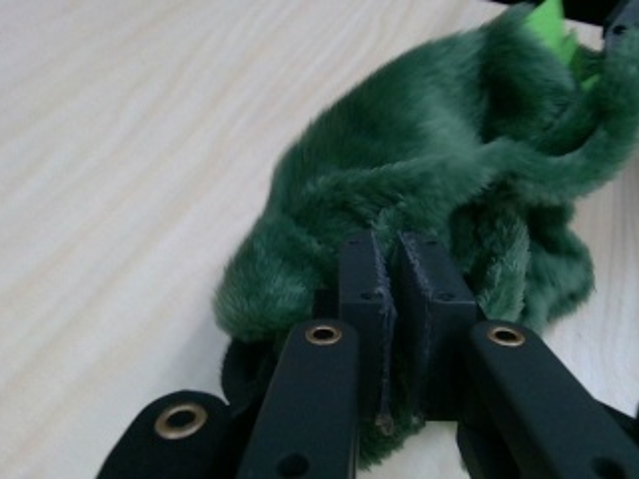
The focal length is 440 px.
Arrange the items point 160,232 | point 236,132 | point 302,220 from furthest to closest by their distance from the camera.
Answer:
point 236,132 → point 160,232 → point 302,220

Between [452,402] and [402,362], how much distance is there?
0.012 metres

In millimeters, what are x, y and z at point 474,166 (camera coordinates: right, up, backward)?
(34, 16, -93)

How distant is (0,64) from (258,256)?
298 mm

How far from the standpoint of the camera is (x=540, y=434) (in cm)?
5.0

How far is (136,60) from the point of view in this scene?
0.990 ft

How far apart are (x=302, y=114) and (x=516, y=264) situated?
0.197 m

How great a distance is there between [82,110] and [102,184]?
0.069 metres

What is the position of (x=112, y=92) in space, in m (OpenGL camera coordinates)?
(-0.129, 0.092, -0.279)

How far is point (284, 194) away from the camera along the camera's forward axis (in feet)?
0.376

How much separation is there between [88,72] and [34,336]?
190mm

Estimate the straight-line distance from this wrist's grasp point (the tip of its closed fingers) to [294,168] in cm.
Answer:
3.7

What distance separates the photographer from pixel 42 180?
23.2 cm

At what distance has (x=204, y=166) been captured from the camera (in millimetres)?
239

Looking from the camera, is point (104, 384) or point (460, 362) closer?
point (460, 362)

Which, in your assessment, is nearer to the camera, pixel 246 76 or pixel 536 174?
pixel 536 174

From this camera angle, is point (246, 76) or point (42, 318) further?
point (246, 76)

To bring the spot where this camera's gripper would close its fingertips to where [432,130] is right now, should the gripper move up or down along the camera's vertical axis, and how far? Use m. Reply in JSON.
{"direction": "up", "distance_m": 0.037}

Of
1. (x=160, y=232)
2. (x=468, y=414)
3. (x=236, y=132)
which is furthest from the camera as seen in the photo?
(x=236, y=132)

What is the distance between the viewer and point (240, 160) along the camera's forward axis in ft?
0.793

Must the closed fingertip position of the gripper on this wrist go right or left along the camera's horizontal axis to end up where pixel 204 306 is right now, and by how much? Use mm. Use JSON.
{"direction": "left", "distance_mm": 65}

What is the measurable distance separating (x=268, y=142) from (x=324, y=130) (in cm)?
13.8

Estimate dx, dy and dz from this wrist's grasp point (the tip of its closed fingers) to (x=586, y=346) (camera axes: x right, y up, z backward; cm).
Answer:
(9.3, -3.7, -5.9)

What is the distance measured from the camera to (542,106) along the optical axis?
0.118 meters

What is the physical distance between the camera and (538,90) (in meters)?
0.116

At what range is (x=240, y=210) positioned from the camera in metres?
0.219

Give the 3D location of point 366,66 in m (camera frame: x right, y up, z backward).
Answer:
(0.033, 0.121, -0.301)
